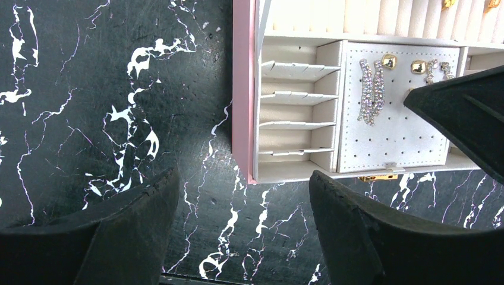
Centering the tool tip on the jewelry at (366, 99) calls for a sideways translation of 9.1 cm right.
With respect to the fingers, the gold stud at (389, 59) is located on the right.
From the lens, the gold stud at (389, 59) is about 18.8 cm away.
